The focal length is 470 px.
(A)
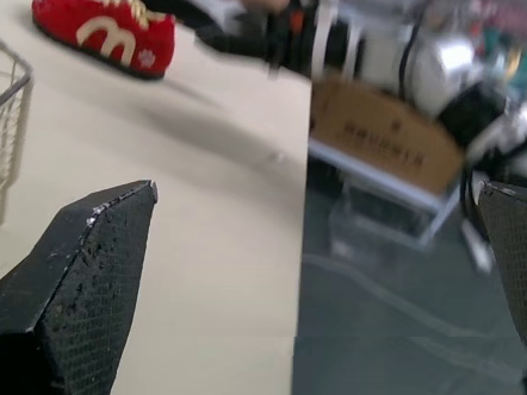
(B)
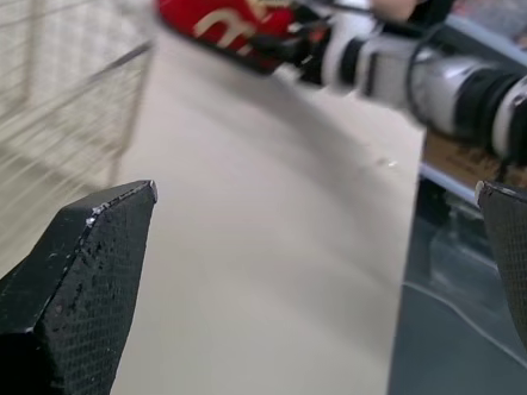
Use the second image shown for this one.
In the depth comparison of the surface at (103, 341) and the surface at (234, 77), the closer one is the surface at (103, 341).
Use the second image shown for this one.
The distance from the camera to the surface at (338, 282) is 12.4 inches.
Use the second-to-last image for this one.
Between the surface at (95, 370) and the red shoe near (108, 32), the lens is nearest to the surface at (95, 370).
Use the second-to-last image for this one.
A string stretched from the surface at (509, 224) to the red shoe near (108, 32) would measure 18.0 inches.
